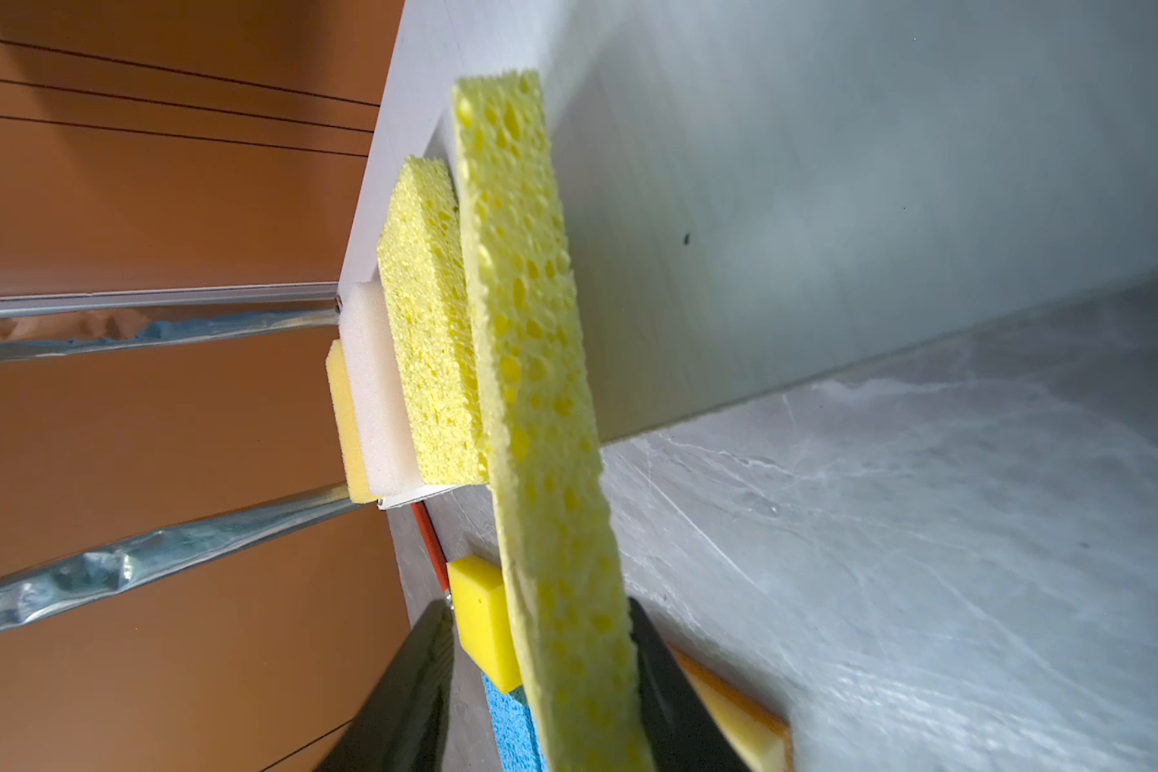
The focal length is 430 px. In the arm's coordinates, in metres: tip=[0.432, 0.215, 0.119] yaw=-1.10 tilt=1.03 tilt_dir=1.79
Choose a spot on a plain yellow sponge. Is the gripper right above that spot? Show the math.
Plain yellow sponge: pixel (479, 599)
Where the gripper would land: (782, 487)
Offset right in the picture ≈ -0.189 m
Offset up in the picture ≈ -0.165 m
Picture right, in the arm's axes = (cos(yaw), sin(yaw)) = (cos(-1.10), sin(-1.10)) = (0.454, -0.891)
Picture up, in the arm's axes = (-sin(yaw), cos(yaw)) = (0.891, 0.454)
Move = offset right × picture right + offset up × picture up = -0.189 × (0.454, -0.891) + (-0.165) × (0.891, 0.454) = (-0.233, 0.093) m
New position = tip + move = (0.432, 0.215) + (-0.233, 0.093) = (0.199, 0.308) m
Length of the move = √((-0.233)² + 0.093²) = 0.251 m
Lined up (within 0.02 m)? 0.251 ≥ 0.02, so no
